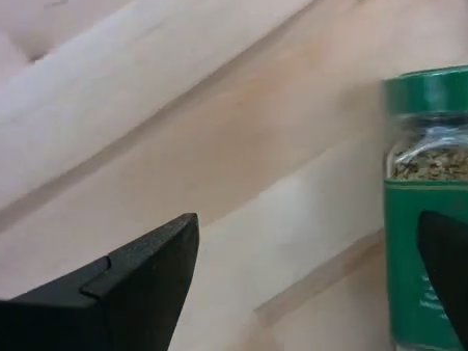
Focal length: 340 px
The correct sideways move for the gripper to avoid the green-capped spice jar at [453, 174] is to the left.
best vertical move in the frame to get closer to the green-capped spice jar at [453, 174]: up
